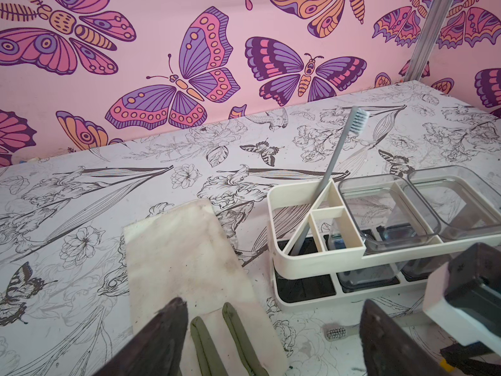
To be in line with the whitish toothbrush near (359,115), the fingertips should slide 75 millimetres right.
Along where the gripper points, the separation between its tips and the whitish toothbrush near (359,115) is 133 millimetres.
The end-effector-frame vertical offset from the gripper line to the whitish toothbrush near (359,115) comes out to 56 millimetres up.
